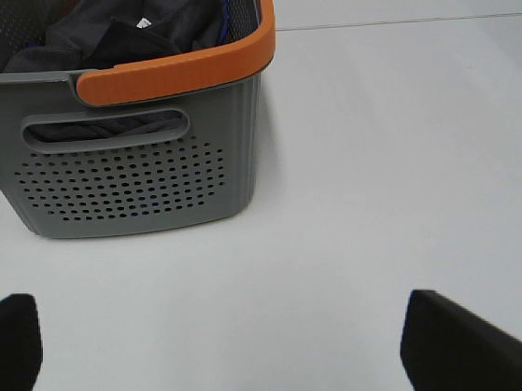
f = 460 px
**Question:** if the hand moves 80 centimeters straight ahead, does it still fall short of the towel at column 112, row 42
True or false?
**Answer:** False.

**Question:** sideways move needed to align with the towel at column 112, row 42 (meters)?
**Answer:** Something like 0.110 meters left.

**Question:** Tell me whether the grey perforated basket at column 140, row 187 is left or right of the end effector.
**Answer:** Pretty sure it's left.

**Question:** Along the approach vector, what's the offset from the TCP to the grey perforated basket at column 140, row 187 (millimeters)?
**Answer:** About 270 millimeters, forward only.

